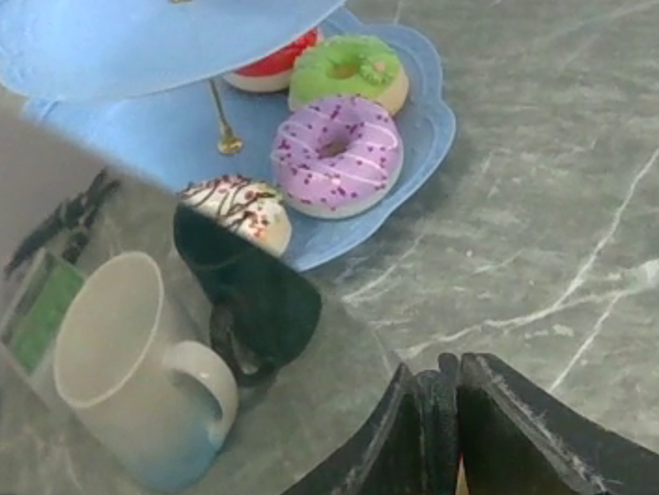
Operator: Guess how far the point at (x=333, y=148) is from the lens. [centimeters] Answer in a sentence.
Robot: From the look of it, the point at (x=333, y=148) is 41.8 cm from the camera.
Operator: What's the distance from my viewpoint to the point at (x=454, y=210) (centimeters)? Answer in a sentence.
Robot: The point at (x=454, y=210) sits 42.3 cm from the camera.
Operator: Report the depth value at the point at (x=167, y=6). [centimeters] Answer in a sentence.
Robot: The range from the camera to the point at (x=167, y=6) is 39.3 cm.
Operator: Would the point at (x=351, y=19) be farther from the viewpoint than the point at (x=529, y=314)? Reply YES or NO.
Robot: YES.
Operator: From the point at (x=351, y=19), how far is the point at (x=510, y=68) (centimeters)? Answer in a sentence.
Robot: Between the point at (x=351, y=19) and the point at (x=510, y=68), the distance is 10.6 cm.
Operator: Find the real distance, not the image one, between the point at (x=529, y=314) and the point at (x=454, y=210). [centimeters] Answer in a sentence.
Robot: The point at (x=529, y=314) and the point at (x=454, y=210) sit about 7.7 cm from each other.
